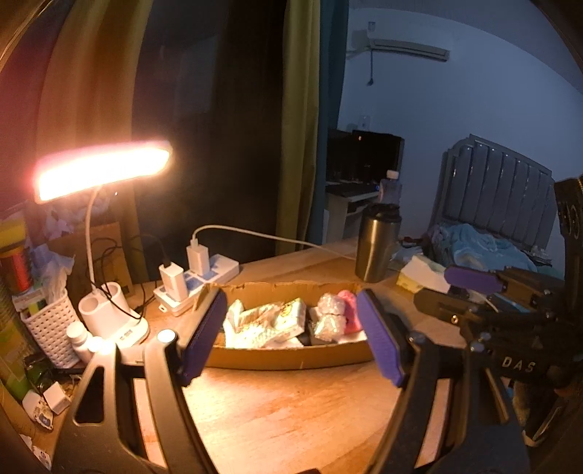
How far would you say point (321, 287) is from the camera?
362 millimetres

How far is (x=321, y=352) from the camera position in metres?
0.246

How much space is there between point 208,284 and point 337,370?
24.0 cm

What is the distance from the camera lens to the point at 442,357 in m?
0.066

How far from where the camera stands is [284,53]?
0.737 metres

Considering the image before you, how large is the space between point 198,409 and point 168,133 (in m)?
0.733

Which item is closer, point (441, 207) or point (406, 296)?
point (406, 296)

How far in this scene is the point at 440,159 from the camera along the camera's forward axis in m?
1.624

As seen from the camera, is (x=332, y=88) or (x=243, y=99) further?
(x=332, y=88)

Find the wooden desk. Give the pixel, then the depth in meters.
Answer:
(291,408), 0.219 meters

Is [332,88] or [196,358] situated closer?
[196,358]

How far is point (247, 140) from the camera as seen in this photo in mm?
880

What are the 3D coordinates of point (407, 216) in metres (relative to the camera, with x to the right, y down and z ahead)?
(1.160, -0.188, 1.966)

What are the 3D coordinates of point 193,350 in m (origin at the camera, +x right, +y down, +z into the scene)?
(-0.038, 0.046, 0.074)

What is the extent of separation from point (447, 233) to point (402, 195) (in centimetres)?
59.9

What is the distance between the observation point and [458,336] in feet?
0.997

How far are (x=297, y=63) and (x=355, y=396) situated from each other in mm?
1089

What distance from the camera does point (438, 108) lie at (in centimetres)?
145.5
